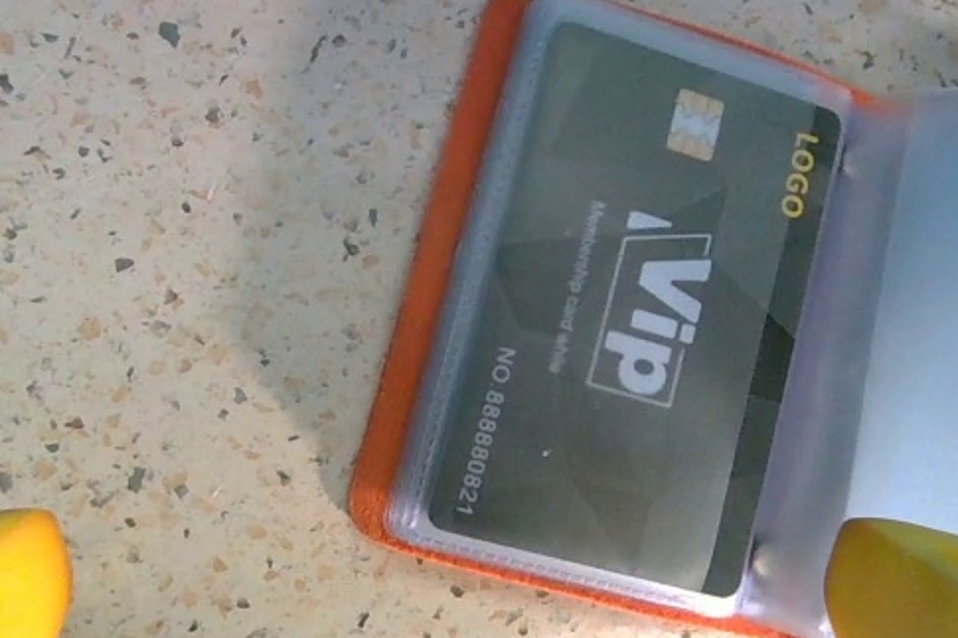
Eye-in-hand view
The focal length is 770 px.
Laterally, the black VIP credit card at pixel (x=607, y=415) lies away from the gripper tips by 2.6cm to the right.
Ignoring sideways offset, the black VIP credit card is ahead of the fingertips along the gripper's axis by 3.4cm.
